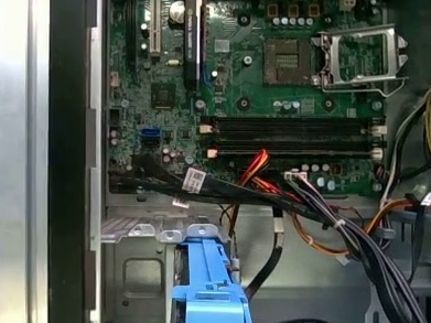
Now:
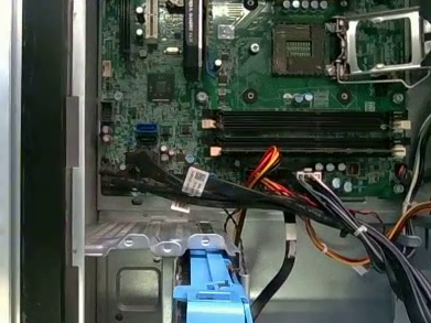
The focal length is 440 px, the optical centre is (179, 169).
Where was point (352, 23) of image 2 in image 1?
[335, 38]
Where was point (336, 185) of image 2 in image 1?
[321, 184]
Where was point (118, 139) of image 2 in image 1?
[125, 142]
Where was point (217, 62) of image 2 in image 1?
[214, 73]
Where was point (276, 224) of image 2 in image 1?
[266, 219]
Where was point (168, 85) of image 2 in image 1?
[169, 94]
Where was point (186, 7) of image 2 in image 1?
[186, 26]
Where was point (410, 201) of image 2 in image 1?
[387, 198]
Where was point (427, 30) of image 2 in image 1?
[401, 45]
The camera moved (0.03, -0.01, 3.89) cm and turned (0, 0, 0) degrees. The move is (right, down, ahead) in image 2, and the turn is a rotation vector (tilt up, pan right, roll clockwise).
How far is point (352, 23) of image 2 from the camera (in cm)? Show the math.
In image 1: (335, 38)
Lens distortion: small
With the camera's turn undone = (335, 38) rotated by (0, 0, 0) degrees = (335, 38)
Disparity in x = 335 - 352 = -17 px
Pixels from centre = 335 - 179 = 156 px
Depth = (focal length * move right - pixels from centre * move ahead) / disparity = (440 * 0.03 - 156 * 3.89) / (-17) = (13.2 - 606.84) / (-17) = -593.64 / (-17) = 34.9 cm
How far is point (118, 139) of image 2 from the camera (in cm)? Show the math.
In image 1: (125, 142)
Lens distortion: small
With the camera's turn undone = (125, 142) rotated by (0, 0, 0) degrees = (125, 142)
Disparity in x = 125 - 118 = 7 px, too small to triangulate
Depth by eye ≈ 34.6 cm
